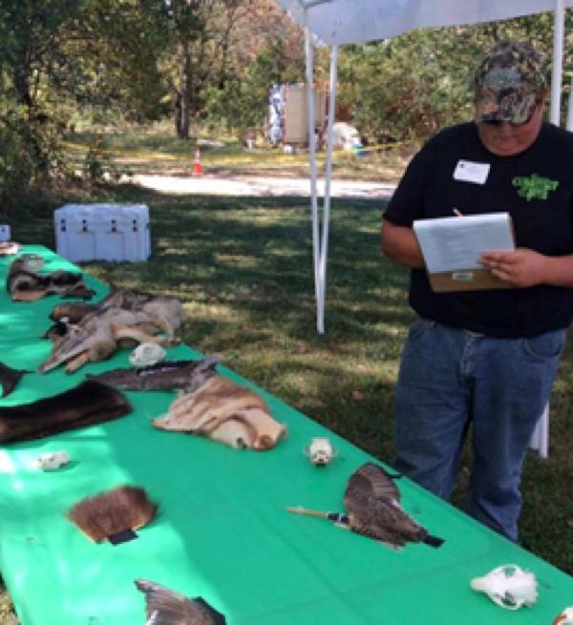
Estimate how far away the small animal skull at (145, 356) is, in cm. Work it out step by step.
Edges: (129, 362), (163, 347)
Real span ≈ 13.6 cm
Span in pixels = √((163 - 129)² + (362 - 347)²) = 37 px
Focal length ≈ 800 px
Depth = focal length · real span / span in pixels = 800 · 13.6 / 37 = 294.1 cm
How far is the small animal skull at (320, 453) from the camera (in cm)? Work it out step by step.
Edges: (320, 437), (320, 466)
Real span ≈ 7.9 cm
Span in pixels = 466 - 437 = 29 px
Depth = focal length · real span / span in pixels = 800 · 7.9 / 29 = 217.9 cm
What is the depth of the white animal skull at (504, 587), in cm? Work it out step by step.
Edges: (475, 577), (533, 604)
Real span ≈ 12.4 cm
Span in pixels = √((533 - 475)² + (604 - 577)²) = 64 px
Depth = focal length · real span / span in pixels = 800 · 12.4 / 64 = 155.0 cm
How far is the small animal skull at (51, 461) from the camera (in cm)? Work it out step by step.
Edges: (36, 464), (70, 458)
Real span ≈ 9.2 cm
Span in pixels = √((70 - 36)² + (464 - 458)²) = 35 px
Depth = focal length · real span / span in pixels = 800 · 9.2 / 35 = 210.3 cm
